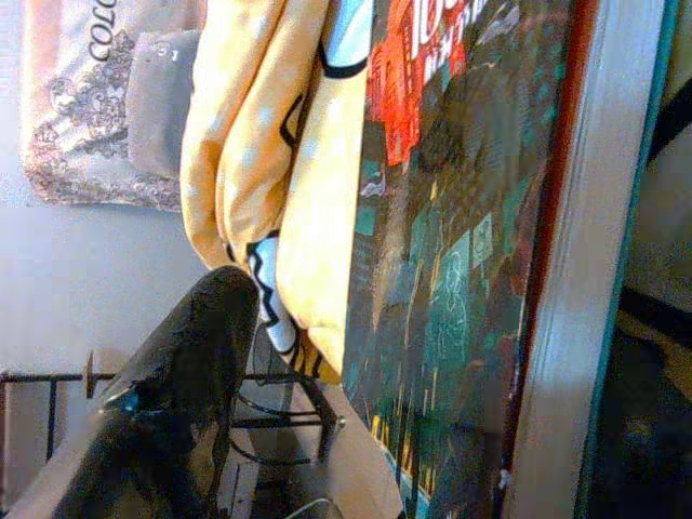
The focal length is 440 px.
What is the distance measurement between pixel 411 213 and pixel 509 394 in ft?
0.233

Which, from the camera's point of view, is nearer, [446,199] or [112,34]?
[446,199]

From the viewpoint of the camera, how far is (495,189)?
3.07 inches

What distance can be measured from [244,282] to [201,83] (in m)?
0.241

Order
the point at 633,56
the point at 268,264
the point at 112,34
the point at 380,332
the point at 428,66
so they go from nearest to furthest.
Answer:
the point at 633,56 < the point at 428,66 < the point at 380,332 < the point at 268,264 < the point at 112,34

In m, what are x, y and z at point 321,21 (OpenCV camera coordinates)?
(-0.013, -0.132, 0.247)

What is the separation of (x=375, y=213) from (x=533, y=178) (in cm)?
10.5

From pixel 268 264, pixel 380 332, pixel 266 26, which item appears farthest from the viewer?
pixel 268 264

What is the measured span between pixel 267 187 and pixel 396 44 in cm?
16.5

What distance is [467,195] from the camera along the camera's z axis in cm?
9.1

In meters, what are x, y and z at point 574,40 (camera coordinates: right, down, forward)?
(0.033, -0.031, 0.063)

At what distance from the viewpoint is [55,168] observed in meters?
1.091

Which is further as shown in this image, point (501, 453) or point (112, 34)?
point (112, 34)

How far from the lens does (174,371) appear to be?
0.209 ft

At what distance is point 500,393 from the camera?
0.070m

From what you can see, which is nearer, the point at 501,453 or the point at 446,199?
the point at 501,453

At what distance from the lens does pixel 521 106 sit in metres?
0.072

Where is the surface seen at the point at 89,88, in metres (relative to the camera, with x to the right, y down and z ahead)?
(-0.612, -0.404, 1.059)

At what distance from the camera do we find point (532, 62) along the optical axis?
69 millimetres

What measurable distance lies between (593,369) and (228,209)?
27.8 centimetres

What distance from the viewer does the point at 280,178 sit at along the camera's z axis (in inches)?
11.83

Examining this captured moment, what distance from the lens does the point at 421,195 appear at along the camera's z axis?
122 millimetres

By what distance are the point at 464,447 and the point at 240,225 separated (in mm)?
260
